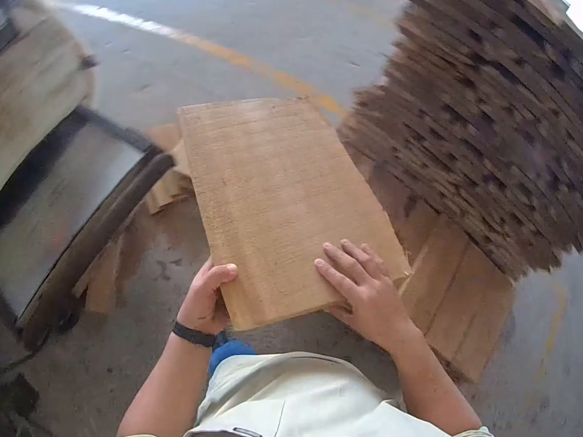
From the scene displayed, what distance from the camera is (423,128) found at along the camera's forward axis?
1011 mm

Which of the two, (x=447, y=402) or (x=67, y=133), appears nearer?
(x=447, y=402)

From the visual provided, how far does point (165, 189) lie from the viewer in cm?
162.0

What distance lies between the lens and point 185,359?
389mm

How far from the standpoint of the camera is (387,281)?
449 mm

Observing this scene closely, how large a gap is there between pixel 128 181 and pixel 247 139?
0.43 m

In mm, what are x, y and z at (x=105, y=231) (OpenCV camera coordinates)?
(-507, 28, 750)

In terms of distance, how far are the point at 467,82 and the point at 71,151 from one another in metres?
1.27

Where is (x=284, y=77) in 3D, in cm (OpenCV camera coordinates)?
(-2.6, -89.7, 185.7)

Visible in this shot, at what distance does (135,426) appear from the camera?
0.33 meters

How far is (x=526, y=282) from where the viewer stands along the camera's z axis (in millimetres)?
1734

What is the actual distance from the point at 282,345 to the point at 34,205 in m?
1.30

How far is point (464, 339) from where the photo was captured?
1057 mm

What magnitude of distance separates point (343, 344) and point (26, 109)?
160.6 centimetres

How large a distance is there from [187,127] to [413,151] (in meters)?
0.86

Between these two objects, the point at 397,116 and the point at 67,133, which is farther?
the point at 397,116

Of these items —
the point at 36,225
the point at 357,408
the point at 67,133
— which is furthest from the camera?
the point at 67,133

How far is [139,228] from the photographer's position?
155.3 cm

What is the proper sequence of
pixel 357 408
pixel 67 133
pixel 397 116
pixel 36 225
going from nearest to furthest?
1. pixel 357 408
2. pixel 36 225
3. pixel 67 133
4. pixel 397 116

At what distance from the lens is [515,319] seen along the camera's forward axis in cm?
163.7

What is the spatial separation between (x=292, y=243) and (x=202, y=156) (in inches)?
8.95

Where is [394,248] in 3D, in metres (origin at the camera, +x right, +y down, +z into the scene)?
(0.178, 0.049, 0.519)
